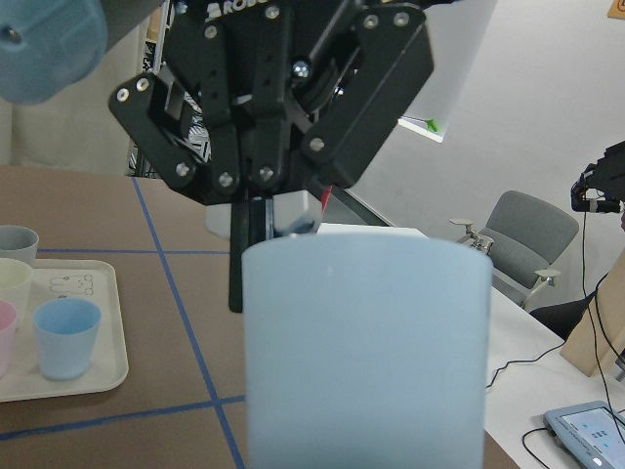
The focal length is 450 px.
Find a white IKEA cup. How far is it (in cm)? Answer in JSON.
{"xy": [367, 324], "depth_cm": 11.0}
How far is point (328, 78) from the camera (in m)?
0.168
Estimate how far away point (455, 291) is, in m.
0.115
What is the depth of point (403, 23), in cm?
15.1
